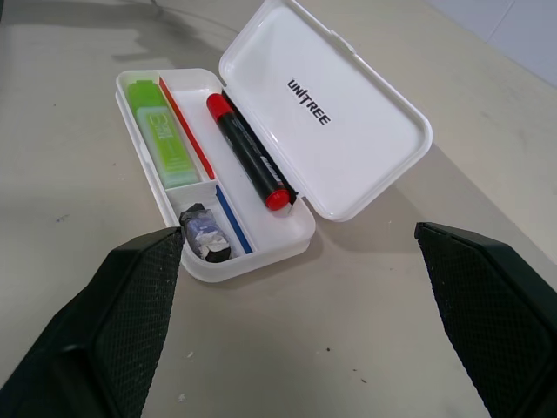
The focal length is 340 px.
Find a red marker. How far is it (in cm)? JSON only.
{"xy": [267, 183], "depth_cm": 23.4}
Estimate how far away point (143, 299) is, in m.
0.073
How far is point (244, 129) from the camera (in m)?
0.262
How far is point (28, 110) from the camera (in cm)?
25.1
